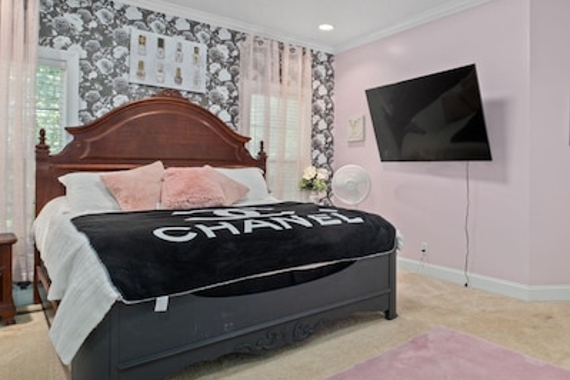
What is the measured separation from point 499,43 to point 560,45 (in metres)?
0.50

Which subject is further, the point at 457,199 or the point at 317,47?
the point at 317,47

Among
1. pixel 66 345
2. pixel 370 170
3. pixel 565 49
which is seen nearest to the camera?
pixel 66 345

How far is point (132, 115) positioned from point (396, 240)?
8.74 feet

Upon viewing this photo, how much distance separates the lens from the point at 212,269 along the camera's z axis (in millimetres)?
2231

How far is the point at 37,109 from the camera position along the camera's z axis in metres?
3.91

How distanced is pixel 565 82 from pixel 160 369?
365cm

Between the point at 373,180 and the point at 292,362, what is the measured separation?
2.91m

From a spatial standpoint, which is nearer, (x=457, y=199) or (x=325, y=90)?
(x=457, y=199)

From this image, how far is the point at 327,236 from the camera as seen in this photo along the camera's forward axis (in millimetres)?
2674

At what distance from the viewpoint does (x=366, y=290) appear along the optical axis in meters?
2.91

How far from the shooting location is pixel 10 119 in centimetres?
372

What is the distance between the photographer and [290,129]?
203 inches

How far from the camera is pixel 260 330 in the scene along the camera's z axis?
2442 mm

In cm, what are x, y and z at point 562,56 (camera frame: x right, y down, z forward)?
(237, -115, 330)

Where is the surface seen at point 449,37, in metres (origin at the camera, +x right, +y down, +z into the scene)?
(1.64, -1.52, 4.01)

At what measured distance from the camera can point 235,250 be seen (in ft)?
7.58

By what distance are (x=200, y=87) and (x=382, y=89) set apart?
1.90m

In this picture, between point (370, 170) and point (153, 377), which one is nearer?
point (153, 377)

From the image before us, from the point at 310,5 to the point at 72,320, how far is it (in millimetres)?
3409

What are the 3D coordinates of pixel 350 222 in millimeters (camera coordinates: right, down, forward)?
(456, 216, 2850)

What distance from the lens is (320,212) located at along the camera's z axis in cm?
313

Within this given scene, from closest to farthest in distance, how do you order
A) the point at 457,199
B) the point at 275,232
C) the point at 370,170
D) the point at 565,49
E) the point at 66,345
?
the point at 66,345, the point at 275,232, the point at 565,49, the point at 457,199, the point at 370,170
